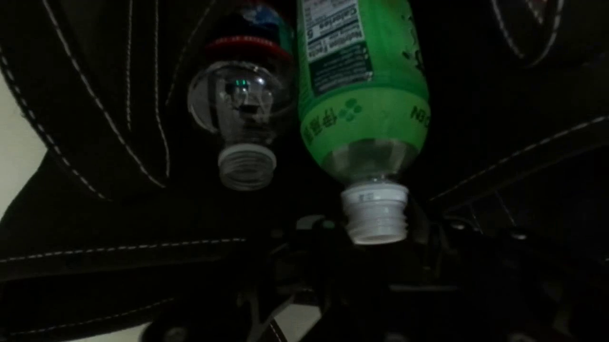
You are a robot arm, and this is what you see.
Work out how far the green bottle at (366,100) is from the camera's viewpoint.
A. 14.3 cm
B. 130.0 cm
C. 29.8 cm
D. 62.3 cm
A
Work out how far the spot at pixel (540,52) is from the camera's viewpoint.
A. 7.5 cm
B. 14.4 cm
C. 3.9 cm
B
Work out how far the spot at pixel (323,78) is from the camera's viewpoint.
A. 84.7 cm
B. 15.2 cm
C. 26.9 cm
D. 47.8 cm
B
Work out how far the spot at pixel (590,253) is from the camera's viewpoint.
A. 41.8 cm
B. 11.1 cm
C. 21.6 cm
C
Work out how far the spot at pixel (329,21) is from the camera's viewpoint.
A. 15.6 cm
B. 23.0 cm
A
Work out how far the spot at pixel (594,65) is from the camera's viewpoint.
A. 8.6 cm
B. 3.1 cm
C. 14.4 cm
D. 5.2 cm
C
